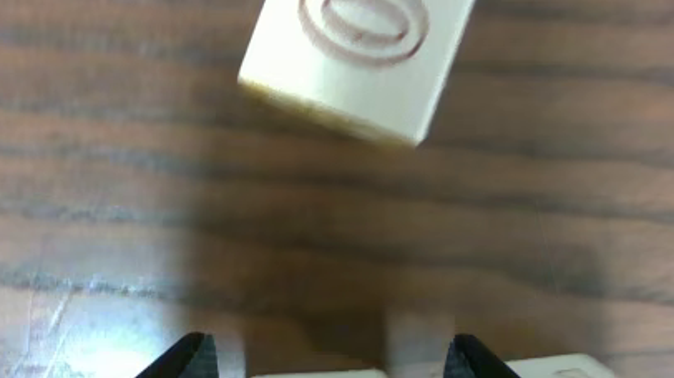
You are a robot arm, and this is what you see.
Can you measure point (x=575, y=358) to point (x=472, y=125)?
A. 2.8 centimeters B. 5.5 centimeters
B
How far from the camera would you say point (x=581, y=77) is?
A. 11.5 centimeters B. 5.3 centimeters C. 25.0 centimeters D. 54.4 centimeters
A
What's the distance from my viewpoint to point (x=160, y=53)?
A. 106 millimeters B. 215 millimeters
A
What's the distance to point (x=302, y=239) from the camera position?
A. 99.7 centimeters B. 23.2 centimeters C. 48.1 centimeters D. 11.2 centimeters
D
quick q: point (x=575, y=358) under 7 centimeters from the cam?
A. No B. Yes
A
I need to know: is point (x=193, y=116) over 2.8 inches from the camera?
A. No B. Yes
B
